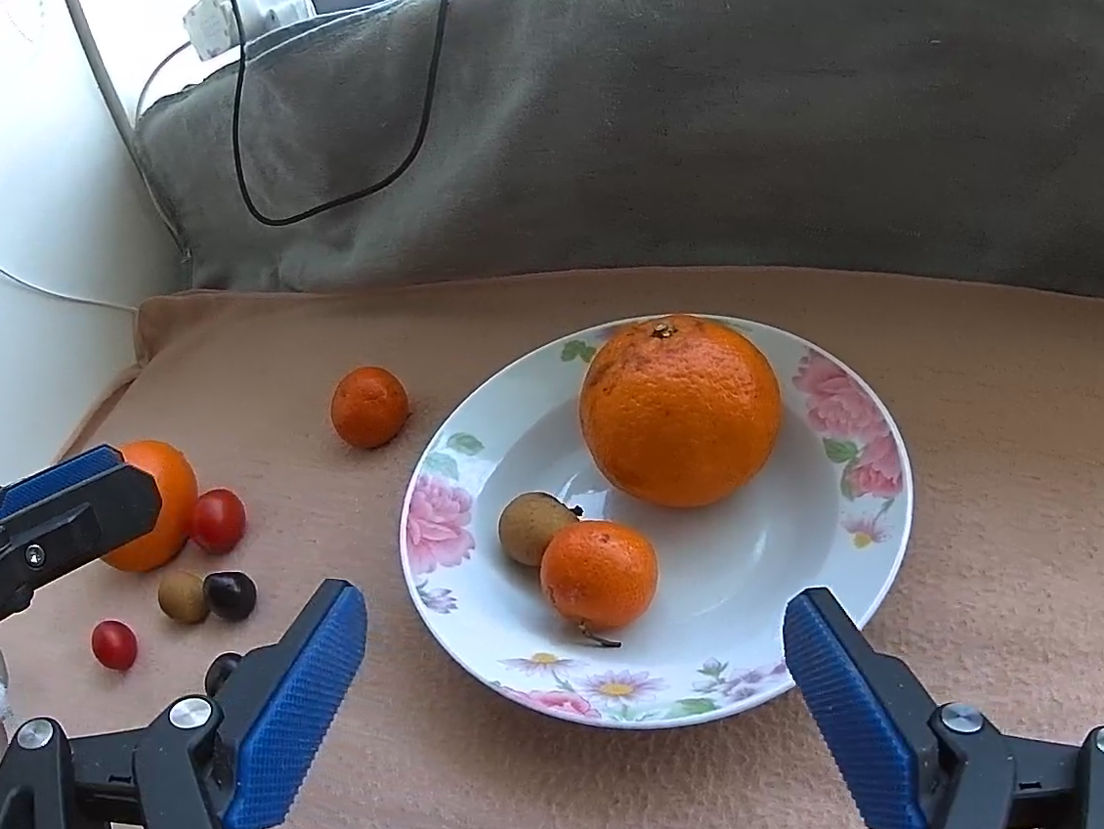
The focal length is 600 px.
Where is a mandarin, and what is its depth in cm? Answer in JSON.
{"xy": [677, 406], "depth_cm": 18.6}
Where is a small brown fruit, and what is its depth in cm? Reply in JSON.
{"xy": [530, 515], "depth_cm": 20.6}
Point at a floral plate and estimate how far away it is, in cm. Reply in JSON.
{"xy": [829, 511], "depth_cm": 19.0}
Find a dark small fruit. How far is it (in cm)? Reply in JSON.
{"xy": [233, 595], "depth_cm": 22.7}
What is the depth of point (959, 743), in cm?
6.0
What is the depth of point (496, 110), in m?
0.268
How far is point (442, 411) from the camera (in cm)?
30.0
